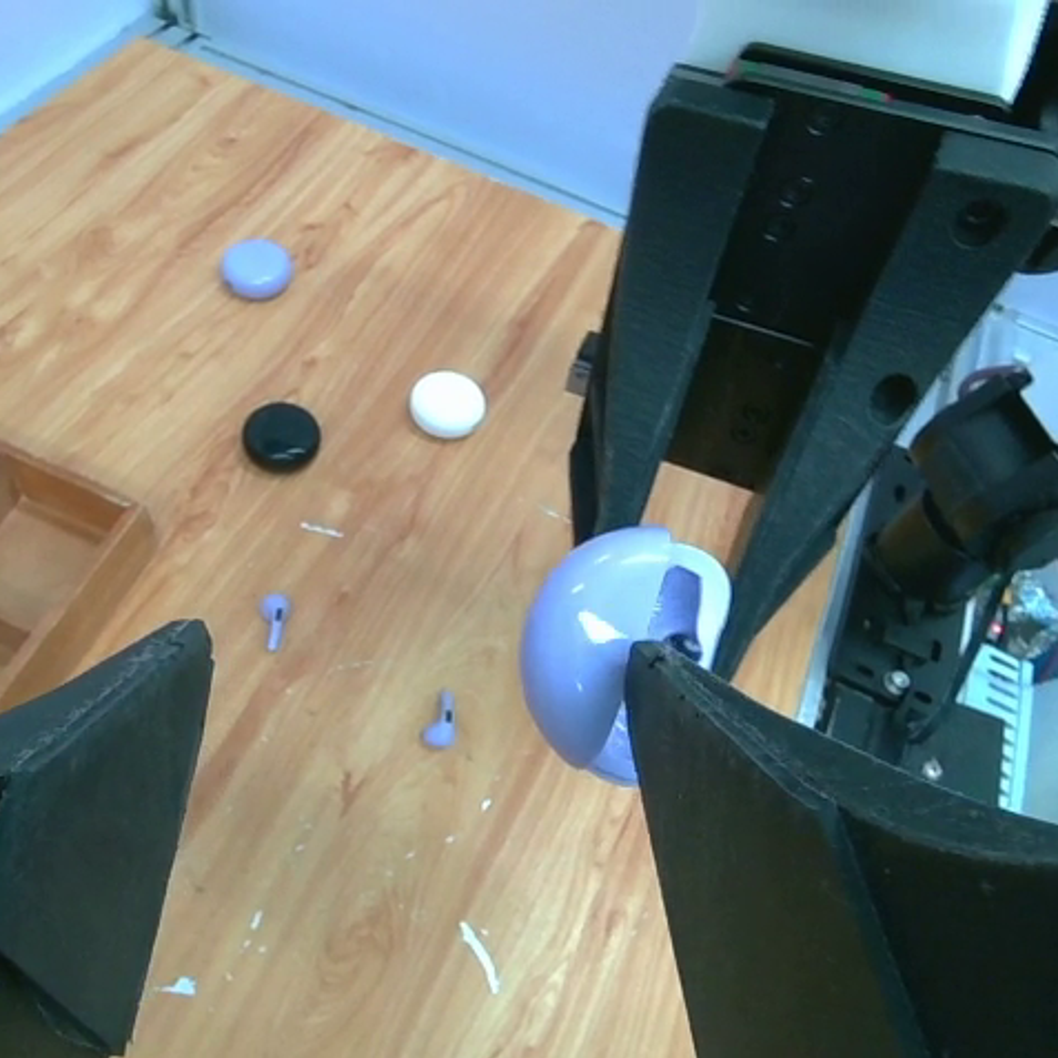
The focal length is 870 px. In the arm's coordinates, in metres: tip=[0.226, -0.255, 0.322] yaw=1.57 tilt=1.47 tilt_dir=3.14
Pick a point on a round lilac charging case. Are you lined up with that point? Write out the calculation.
Round lilac charging case: at (631, 586)
Where the gripper would land, going straight down: (363, 946)
Gap right in the image ≈ 0.040 m
Gap up in the image ≈ 0.015 m
Image right, in the arm's axes = (cos(yaw), sin(yaw)) = (cos(1.57), sin(1.57)) = (0.001, 1.000)
Image up, in the arm's axes = (-sin(yaw), cos(yaw)) = (-1.000, 0.001)
Move = gap right · image right + gap up · image up = 0.040 · (0.001, 1.000) + 0.015 · (-1.000, 0.001) = (-0.015, 0.040) m
Goal = tip + move = (0.226, -0.255) + (-0.015, 0.040) = (0.211, -0.215) m
Length of the move = √((-0.015)² + 0.040²) = 0.043 m
Lined up (within 0.02 m)? 0.043 ≥ 0.02, so no
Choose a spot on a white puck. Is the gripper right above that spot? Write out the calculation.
White puck: at (449, 400)
Where the gripper would land, going straight down: (363, 946)
Gap right in the image ≈ 0.036 m
Gap up in the image ≈ 0.324 m
Image right, in the arm's axes = (cos(yaw), sin(yaw)) = (cos(1.57), sin(1.57)) = (0.001, 1.000)
Image up, in the arm's axes = (-sin(yaw), cos(yaw)) = (-1.000, 0.001)
Move = gap right · image right + gap up · image up = 0.036 · (0.001, 1.000) + 0.324 · (-1.000, 0.001) = (-0.324, 0.036) m
Goal = tip + move = (0.226, -0.255) + (-0.324, 0.036) = (-0.098, -0.219) m
Length of the move = √((-0.324)² + 0.036²) = 0.326 m
Lined up (within 0.02 m)? 0.326 ≥ 0.02, so no
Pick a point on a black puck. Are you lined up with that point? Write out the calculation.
Black puck: at (280, 431)
Where the gripper would land, going straight down: (363, 946)
Gap right in the image ≈ -0.069 m
Gap up in the image ≈ 0.285 m
Image right, in the arm's axes = (cos(yaw), sin(yaw)) = (cos(1.57), sin(1.57)) = (0.001, 1.000)
Image up, in the arm's axes = (-sin(yaw), cos(yaw)) = (-1.000, 0.001)
Move = gap right · image right + gap up · image up = -0.069 · (0.001, 1.000) + 0.285 · (-1.000, 0.001) = (-0.285, -0.069) m
Goal = tip + move = (0.226, -0.255) + (-0.285, -0.069) = (-0.059, -0.324) m
Length of the move = √((-0.285)² + (-0.069)²) = 0.293 m
Lined up (within 0.02 m)? 0.293 ≥ 0.02, so no
